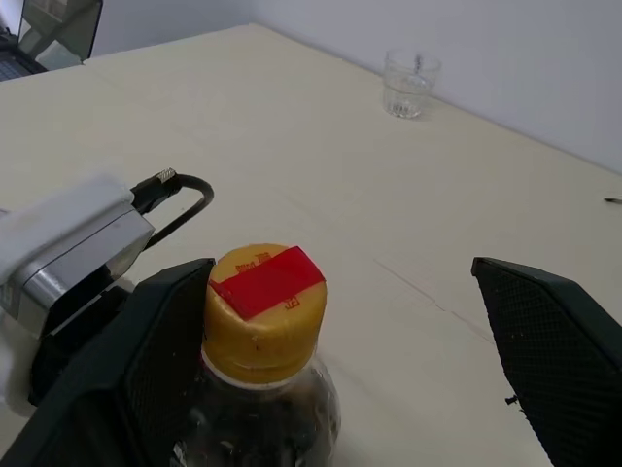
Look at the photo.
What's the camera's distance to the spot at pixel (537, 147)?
57.1 centimetres
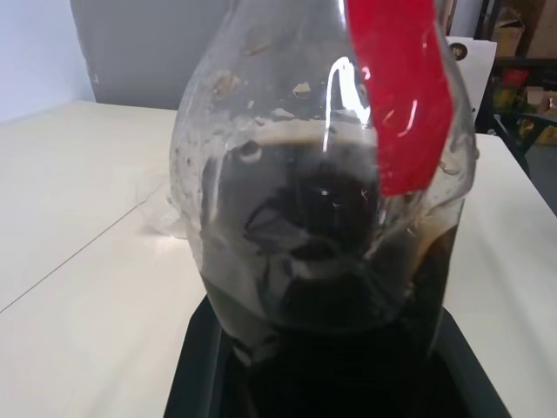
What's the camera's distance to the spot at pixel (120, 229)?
31.0 centimetres
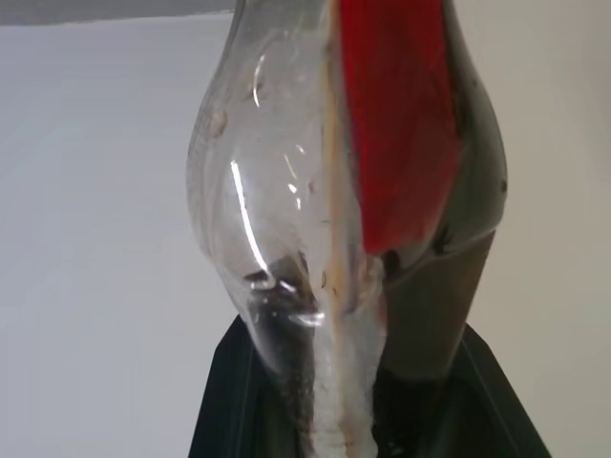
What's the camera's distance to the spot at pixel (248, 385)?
6.1 centimetres
